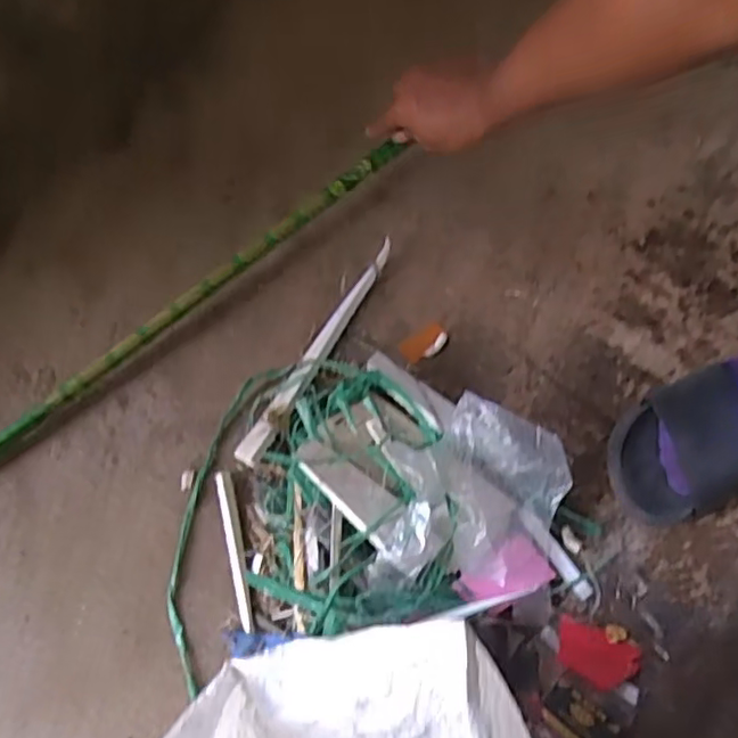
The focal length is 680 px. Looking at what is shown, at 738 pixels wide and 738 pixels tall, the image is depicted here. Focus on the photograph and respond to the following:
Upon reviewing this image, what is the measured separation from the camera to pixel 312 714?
499mm

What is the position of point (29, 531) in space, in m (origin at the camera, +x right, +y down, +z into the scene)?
(-0.329, 0.157, 0.640)

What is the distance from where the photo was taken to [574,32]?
44.9 centimetres

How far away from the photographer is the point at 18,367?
0.699 metres

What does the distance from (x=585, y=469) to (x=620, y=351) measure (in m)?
0.129

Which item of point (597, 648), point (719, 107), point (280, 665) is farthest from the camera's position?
point (719, 107)

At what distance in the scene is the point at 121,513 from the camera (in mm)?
647

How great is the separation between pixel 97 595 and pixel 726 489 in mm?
592

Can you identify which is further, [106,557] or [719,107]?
[719,107]

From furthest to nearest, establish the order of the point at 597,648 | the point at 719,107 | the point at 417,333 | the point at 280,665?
1. the point at 719,107
2. the point at 417,333
3. the point at 597,648
4. the point at 280,665

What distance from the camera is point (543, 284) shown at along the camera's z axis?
2.413ft

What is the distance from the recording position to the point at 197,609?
618 millimetres

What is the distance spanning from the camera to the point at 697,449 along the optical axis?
62.1 cm

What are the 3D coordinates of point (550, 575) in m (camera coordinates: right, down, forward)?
(0.165, 0.189, 0.620)

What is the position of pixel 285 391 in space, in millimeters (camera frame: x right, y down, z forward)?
(-85, 23, 685)

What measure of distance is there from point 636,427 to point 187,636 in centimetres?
45.9

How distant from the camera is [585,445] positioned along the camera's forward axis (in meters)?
0.673

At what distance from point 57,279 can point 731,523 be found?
711mm

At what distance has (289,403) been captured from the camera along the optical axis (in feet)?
2.224

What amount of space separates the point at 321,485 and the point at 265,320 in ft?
0.618

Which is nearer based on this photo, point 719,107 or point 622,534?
point 622,534

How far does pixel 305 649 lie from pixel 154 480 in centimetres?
24.1
